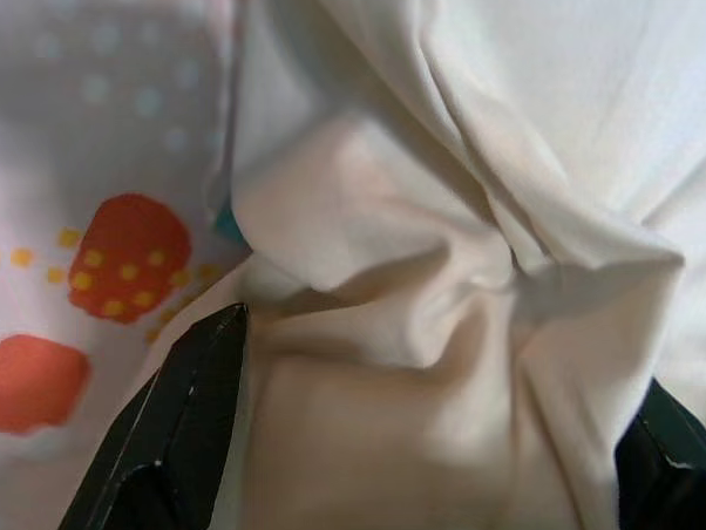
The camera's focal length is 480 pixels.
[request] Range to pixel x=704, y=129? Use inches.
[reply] ~3.3 in
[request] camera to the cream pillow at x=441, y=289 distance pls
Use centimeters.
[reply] ~8.6 cm
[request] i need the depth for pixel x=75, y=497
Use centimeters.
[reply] ~7.3 cm
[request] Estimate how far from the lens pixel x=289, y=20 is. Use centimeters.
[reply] ~7.7 cm
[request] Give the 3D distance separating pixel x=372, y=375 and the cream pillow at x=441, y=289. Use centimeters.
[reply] ~2.0 cm
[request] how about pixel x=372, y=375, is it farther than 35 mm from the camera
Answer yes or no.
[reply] yes
